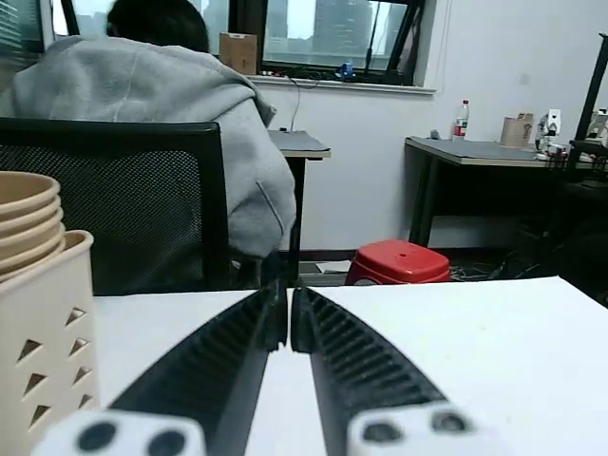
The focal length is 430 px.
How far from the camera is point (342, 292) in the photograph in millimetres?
449

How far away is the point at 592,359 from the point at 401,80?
137.6 centimetres

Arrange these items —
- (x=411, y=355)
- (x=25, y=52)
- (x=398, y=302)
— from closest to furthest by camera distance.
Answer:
(x=411, y=355) < (x=398, y=302) < (x=25, y=52)

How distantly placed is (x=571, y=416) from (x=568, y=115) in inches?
64.21

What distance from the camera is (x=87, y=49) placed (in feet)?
1.89

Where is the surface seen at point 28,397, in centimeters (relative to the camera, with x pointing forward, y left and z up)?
(16.9, 10.6, -6.9)

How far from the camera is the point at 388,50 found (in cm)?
158.9

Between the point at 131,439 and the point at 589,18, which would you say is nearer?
the point at 131,439

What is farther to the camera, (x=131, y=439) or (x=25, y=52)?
(x=25, y=52)

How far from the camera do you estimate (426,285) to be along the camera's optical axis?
0.47 m

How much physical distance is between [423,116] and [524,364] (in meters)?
1.30

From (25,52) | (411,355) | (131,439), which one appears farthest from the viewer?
(25,52)

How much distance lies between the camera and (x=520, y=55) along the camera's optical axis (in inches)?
60.47

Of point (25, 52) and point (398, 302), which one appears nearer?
point (398, 302)

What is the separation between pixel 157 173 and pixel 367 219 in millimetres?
1205

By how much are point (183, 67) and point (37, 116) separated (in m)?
0.20

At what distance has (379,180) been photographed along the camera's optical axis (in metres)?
1.57

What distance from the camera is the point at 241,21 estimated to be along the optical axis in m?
1.50

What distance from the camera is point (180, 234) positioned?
53.7cm

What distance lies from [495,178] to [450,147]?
0.710 feet

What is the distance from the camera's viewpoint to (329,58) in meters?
1.57

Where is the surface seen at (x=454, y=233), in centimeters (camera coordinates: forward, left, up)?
(154.7, -55.5, -4.4)

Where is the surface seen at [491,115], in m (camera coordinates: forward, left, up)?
(1.576, -0.699, 0.384)
